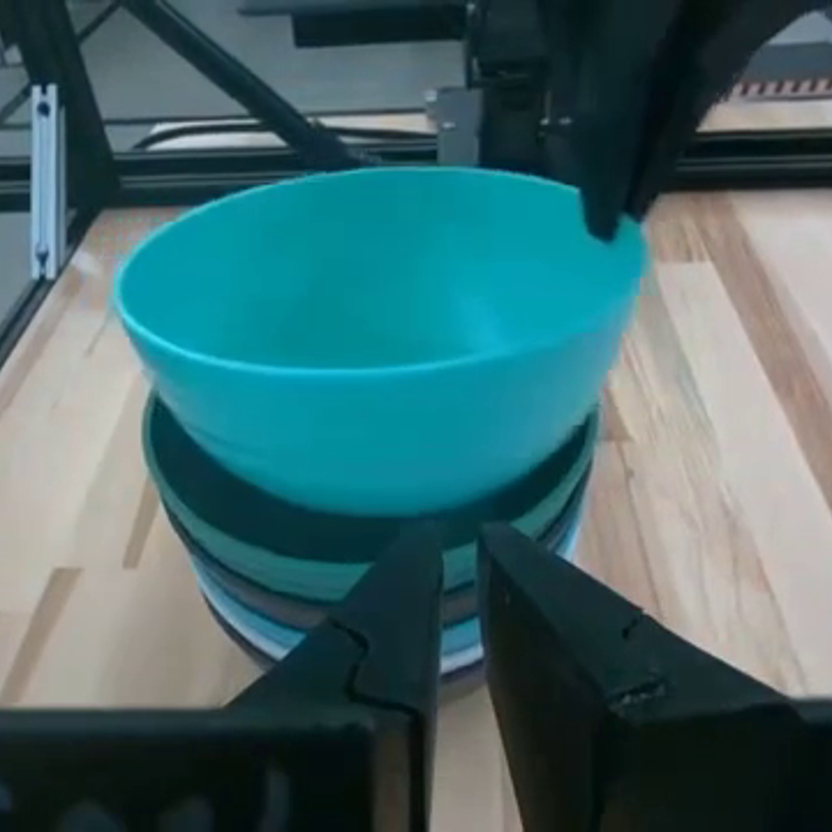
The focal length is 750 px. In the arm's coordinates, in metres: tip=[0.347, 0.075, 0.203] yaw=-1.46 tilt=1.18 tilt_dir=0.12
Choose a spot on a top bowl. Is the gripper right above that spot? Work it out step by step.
Top bowl: pixel (373, 310)
Where the gripper would land: below the picture
Gap right in the picture ≈ -0.017 m
Gap up in the picture ≈ 0.171 m
Picture right, in the arm's axes = (cos(yaw), sin(yaw)) = (cos(-1.46), sin(-1.46)) = (0.111, -0.994)
Picture up, in the arm's axes = (-sin(yaw), cos(yaw)) = (0.994, 0.111)
Move = gap right × picture right + gap up × picture up = -0.017 × (0.111, -0.994) + 0.171 × (0.994, 0.111) = (0.168, 0.036) m
Target = tip + move = (0.347, 0.075) + (0.168, 0.036) = (0.515, 0.111) m
Length of the move = √(0.168² + 0.036²) = 0.172 m
Lined up (within 0.02 m)? 0.172 ≥ 0.02, so no
